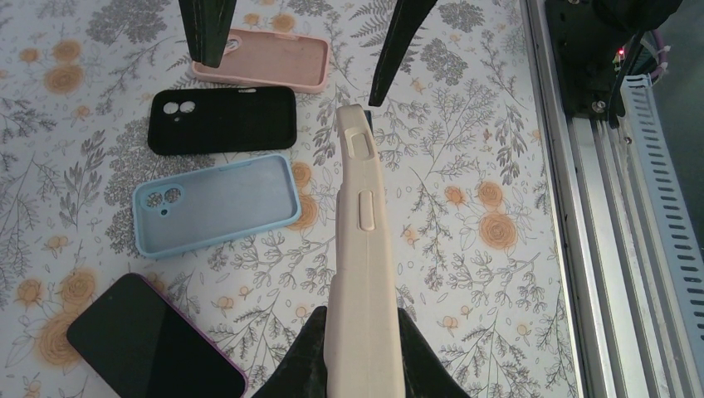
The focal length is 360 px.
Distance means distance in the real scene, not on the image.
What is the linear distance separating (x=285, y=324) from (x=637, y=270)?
1.149 feet

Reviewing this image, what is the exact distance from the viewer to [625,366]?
0.32 meters

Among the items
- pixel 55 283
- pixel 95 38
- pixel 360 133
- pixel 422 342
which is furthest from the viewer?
pixel 95 38

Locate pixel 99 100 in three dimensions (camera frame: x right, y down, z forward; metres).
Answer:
(-0.278, -0.106, 0.388)

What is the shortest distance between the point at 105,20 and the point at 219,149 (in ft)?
0.78

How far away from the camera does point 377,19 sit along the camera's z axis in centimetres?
46.6

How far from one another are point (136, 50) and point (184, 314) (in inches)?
12.32

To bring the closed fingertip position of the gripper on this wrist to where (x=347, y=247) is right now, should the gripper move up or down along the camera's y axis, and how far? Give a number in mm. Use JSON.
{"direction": "up", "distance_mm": 23}

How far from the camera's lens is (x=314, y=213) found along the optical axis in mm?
358

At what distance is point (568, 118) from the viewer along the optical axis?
428 mm

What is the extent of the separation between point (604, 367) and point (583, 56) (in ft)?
1.14

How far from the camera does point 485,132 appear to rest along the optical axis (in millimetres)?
411

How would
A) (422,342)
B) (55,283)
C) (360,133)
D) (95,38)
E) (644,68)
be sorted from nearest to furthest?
(422,342)
(360,133)
(55,283)
(95,38)
(644,68)

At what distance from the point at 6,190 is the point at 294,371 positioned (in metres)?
0.43

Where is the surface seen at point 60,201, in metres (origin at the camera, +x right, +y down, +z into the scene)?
(-0.282, 0.004, 0.342)

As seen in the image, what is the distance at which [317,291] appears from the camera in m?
0.33

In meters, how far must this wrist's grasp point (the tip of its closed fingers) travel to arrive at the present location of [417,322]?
0.25

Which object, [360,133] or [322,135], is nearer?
[360,133]

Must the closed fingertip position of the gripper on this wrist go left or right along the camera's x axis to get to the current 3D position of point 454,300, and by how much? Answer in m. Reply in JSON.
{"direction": "right", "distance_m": 0.093}

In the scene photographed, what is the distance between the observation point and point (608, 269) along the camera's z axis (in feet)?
1.17

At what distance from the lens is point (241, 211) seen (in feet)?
1.16

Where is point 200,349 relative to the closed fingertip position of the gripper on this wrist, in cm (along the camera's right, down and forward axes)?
(-12.9, 9.1, 20.1)

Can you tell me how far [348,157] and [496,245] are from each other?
287 millimetres

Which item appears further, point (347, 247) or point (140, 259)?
point (140, 259)

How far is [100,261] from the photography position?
0.32 metres

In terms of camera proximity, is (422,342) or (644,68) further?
(644,68)

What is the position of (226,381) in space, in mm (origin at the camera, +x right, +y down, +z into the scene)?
(-103, 149, 289)
